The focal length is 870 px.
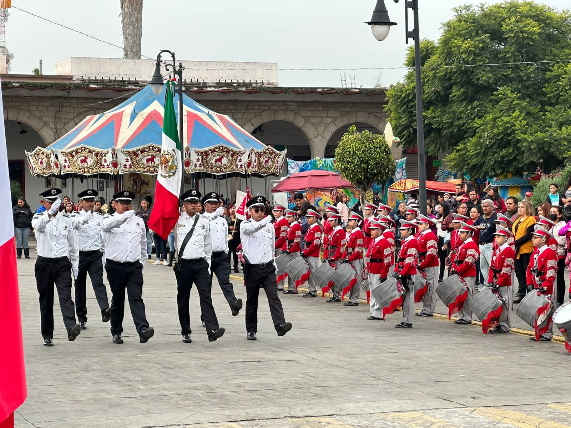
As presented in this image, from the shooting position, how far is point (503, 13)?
30.2 meters

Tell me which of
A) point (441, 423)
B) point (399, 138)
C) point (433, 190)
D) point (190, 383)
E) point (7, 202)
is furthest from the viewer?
point (399, 138)

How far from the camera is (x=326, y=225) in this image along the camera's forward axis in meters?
15.9

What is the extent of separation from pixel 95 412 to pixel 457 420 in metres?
2.86

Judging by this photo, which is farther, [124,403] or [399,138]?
[399,138]

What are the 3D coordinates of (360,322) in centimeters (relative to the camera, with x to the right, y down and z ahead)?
(111, 161, 1288)

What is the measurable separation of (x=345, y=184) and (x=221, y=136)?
13.8 feet

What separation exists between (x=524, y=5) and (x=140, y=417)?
2728 cm

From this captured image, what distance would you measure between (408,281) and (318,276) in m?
3.17

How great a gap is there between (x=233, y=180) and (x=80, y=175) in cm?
1115

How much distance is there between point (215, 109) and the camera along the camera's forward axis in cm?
3588

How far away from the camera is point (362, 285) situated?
16.6 meters

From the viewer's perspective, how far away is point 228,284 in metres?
12.9

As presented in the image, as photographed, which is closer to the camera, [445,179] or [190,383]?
[190,383]

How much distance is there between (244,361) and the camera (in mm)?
9406

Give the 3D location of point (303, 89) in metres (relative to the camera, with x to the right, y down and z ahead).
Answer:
(0.74, -5.14, 35.78)

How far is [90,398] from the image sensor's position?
294 inches

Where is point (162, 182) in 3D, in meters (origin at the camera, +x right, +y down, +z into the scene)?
(-1.62, -0.42, 11.41)

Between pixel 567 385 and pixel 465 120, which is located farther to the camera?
pixel 465 120

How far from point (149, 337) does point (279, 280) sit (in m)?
6.77

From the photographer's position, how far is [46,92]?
33.4 meters

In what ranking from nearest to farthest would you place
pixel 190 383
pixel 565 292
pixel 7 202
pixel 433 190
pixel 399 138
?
pixel 7 202 < pixel 190 383 < pixel 565 292 < pixel 433 190 < pixel 399 138

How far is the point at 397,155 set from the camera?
31.4 metres
